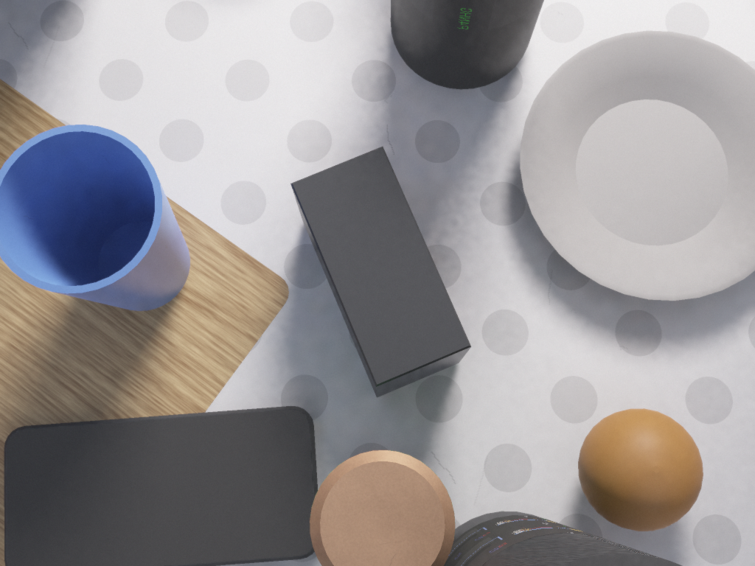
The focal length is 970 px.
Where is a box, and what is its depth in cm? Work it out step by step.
Location: (380, 271)
Edges: (332, 291), (428, 250)
Size in pixels = √((428 - 332)² + (291 - 250)²) = 104 px
Real size ≈ 4.6 cm
Distance = focal length × real size / size in pixels = 970 × 4.6 / 104 = 42.9 cm
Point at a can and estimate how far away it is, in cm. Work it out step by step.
Location: (382, 514)
Edges: (312, 507), (453, 507)
Size in pixels = 453 - 312 = 141 px
Real size ≈ 5.1 cm
Distance = focal length × real size / size in pixels = 970 × 5.1 / 141 = 35.1 cm
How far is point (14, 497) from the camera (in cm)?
47.3
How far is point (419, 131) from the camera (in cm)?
51.6
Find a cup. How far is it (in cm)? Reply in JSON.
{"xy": [91, 219], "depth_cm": 47.6}
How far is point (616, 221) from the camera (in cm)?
50.2
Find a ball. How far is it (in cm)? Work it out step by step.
Location: (640, 469)
Edges: (578, 469), (702, 469)
Size in pixels = 702 - 578 = 124 px
Real size ≈ 5.5 cm
Distance = focal length × real size / size in pixels = 970 × 5.5 / 124 = 43.0 cm
